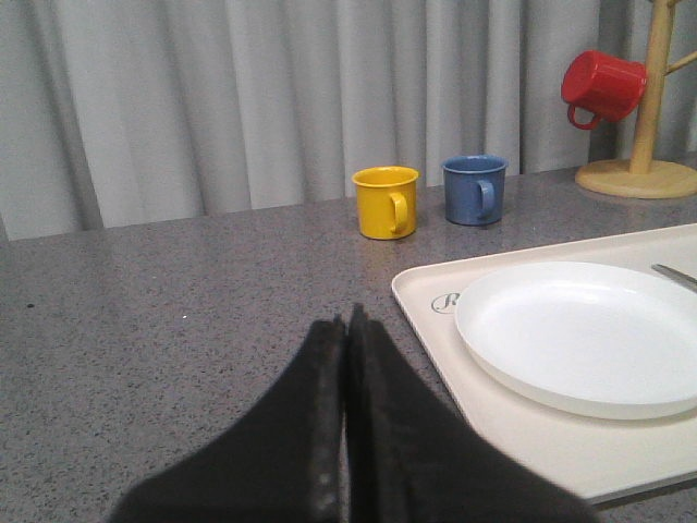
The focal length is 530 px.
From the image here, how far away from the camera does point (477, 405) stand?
1.137 feet

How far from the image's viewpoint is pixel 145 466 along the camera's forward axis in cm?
32.2

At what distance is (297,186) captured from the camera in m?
0.78

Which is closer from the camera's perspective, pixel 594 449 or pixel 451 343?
pixel 594 449

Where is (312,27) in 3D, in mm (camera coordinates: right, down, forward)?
(-50, -280, 719)

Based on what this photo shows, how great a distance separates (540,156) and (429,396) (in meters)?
0.82

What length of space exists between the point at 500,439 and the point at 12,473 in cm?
29.4

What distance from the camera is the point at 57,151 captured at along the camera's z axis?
0.71m

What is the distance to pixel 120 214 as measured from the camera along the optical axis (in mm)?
745

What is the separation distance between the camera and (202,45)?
0.70 metres

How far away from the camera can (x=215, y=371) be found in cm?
40.8

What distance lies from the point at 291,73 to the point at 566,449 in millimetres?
583

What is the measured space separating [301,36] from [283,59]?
0.04 meters

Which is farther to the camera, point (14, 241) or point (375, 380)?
point (14, 241)

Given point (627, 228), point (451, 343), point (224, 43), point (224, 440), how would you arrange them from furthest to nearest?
point (224, 43) → point (627, 228) → point (451, 343) → point (224, 440)

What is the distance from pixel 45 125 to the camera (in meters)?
0.69

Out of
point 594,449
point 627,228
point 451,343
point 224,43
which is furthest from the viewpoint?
point 224,43

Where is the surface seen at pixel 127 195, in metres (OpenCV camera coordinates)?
(-0.304, -0.057, 0.737)

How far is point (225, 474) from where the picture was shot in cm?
6.2

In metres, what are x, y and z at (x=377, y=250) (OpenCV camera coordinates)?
(0.031, 0.014, 0.601)

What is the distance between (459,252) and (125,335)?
0.34 metres

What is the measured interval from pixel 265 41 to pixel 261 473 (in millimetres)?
706

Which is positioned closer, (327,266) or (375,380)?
(375,380)
